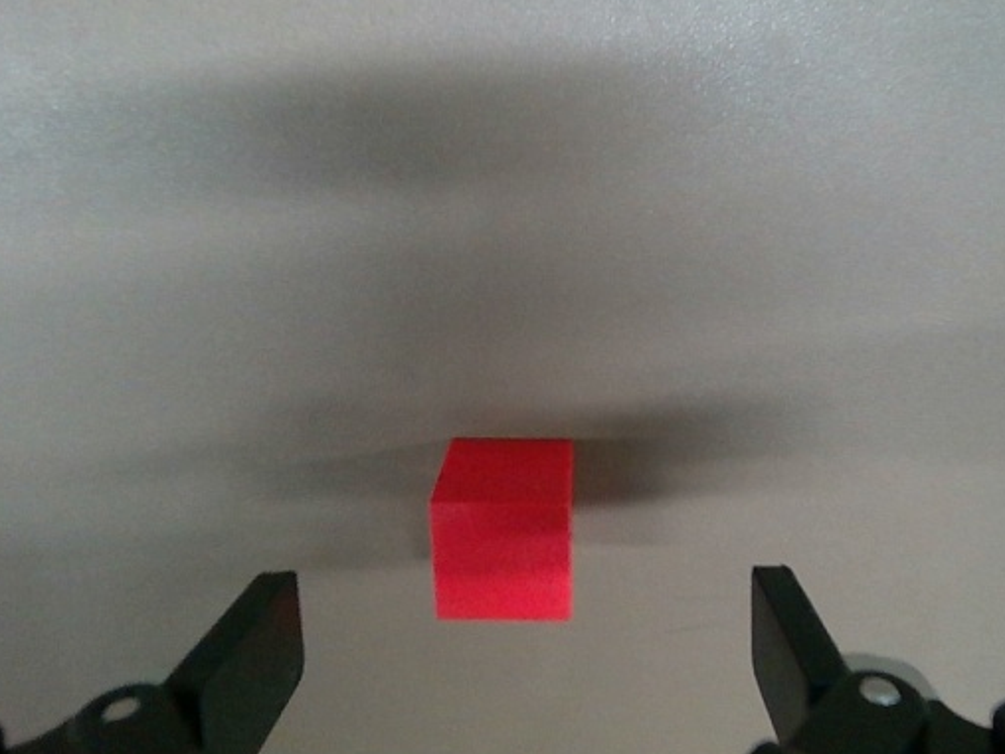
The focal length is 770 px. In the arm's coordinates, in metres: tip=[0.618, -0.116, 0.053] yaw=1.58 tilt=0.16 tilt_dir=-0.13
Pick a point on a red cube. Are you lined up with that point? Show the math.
Red cube: pixel (501, 507)
Where the gripper would land: (536, 512)
Error right in the picture ≈ -0.008 m
Error up in the picture ≈ 0.001 m
Picture right, in the arm's axes = (cos(yaw), sin(yaw)) = (cos(1.58), sin(1.58)) = (-0.009, 1.000)
Picture up, in the arm's axes = (-sin(yaw), cos(yaw)) = (-1.000, -0.009)
Move = error right * picture right + error up * picture up = -0.008 * (-0.009, 1.000) + 0.001 * (-1.000, -0.009) = (-0.001, -0.008) m
Goal = tip + move = (0.618, -0.116) + (-0.001, -0.008) = (0.617, -0.124) m
Distance to move = sqrt((-0.001)^2 + (-0.008)^2) = 0.008 m
Lined up (within 0.02 m)? 0.008 < 0.02, so yes
